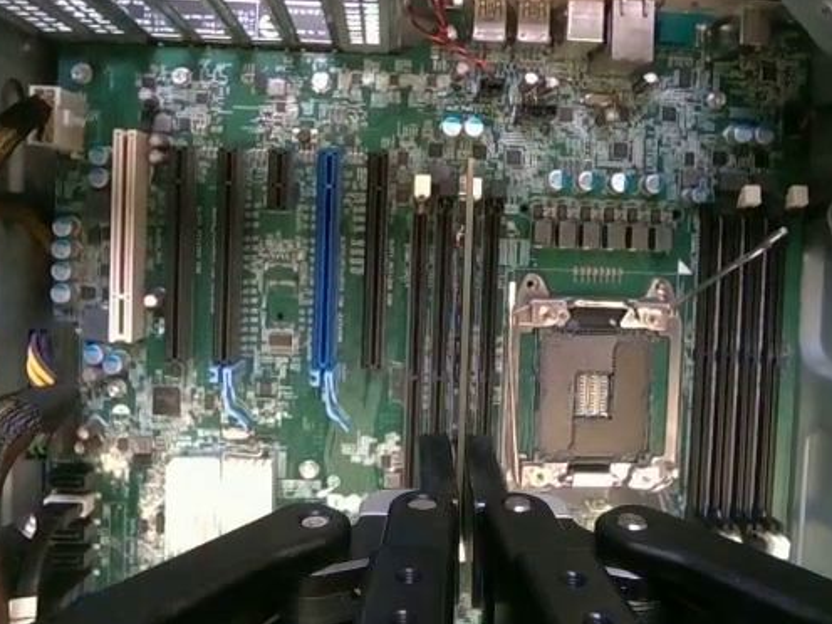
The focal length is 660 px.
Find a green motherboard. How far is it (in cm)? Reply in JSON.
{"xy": [415, 182], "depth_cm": 26.4}
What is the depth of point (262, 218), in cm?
28.1
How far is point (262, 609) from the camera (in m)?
0.09
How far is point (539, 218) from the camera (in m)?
0.28
